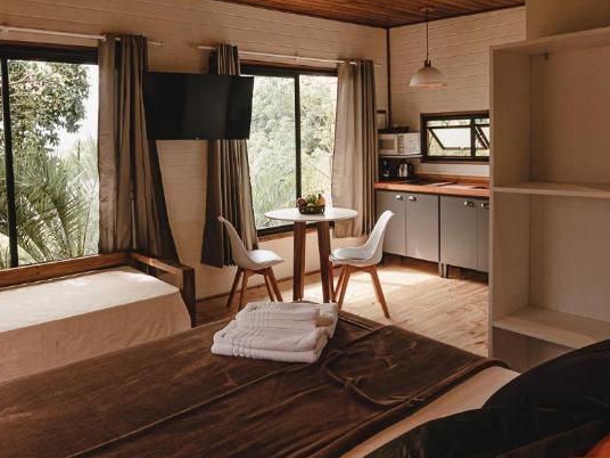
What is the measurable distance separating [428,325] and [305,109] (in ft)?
8.47

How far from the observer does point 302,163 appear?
19.1 ft

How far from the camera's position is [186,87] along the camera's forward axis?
14.3 feet

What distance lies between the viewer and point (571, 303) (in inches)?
103

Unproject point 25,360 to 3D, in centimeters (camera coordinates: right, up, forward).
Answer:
(-155, -72, 290)

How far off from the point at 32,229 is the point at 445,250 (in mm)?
3884

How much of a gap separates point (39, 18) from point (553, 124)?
3.40 m

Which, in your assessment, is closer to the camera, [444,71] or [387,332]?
[387,332]

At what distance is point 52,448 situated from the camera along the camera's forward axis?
58.5 inches

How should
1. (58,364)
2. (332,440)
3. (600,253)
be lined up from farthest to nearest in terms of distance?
1. (58,364)
2. (600,253)
3. (332,440)

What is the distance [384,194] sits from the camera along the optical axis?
6252mm

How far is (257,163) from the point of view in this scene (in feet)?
18.0

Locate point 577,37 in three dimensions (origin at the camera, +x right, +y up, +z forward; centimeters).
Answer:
(101, 73, 214)

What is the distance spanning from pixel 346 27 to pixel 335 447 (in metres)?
5.20

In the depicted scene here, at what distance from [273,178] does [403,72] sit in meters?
2.10

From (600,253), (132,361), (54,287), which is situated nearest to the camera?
(132,361)

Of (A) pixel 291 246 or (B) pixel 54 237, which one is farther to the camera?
(A) pixel 291 246

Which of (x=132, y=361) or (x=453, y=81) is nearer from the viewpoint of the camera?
(x=132, y=361)

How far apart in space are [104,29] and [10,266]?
1953 mm

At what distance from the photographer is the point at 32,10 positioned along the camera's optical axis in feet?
11.8

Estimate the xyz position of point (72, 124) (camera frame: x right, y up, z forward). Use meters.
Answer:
(-1.84, 0.82, 4.03)

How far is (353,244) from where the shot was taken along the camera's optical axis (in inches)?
245

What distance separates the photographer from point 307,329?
216 centimetres
